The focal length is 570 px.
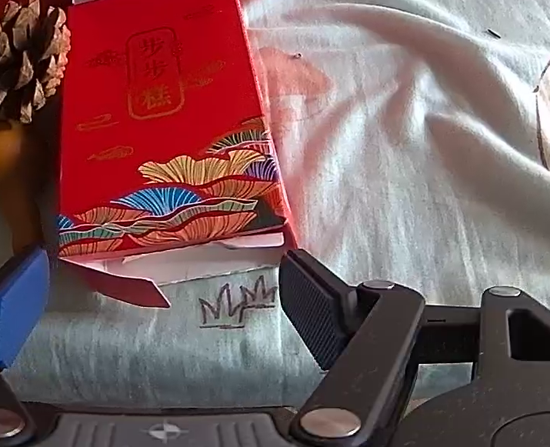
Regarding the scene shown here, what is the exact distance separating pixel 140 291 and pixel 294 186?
2.96 inches

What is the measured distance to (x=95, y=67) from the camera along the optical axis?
0.213 metres

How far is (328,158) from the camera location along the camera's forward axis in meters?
0.240

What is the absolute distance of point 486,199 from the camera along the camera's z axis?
228 millimetres

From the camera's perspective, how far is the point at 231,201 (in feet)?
0.614

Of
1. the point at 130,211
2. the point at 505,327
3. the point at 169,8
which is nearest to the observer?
the point at 505,327

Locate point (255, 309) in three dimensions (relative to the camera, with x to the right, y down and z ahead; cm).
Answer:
(-0.6, 3.1, 20.8)

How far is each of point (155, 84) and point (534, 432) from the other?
0.183 metres

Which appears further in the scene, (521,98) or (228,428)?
(521,98)

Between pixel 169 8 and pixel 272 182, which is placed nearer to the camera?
pixel 272 182

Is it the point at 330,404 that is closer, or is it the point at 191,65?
the point at 330,404

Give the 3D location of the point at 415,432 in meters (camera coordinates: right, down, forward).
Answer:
(0.017, 0.024, 0.062)

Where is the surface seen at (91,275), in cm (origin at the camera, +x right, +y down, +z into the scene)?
(-6.3, 1.9, 19.3)

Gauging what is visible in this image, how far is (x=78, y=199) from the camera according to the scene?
7.41 inches

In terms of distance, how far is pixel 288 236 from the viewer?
0.189 meters

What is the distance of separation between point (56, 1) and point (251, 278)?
0.504 ft

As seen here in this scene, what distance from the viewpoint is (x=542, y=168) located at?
0.755 ft

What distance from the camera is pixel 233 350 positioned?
20.2 centimetres

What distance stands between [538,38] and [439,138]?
0.089 meters

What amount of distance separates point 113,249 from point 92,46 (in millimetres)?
92

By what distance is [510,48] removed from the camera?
0.255 m

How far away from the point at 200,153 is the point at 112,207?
0.115 ft

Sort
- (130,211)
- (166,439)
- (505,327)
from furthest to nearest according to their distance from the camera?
(130,211), (505,327), (166,439)
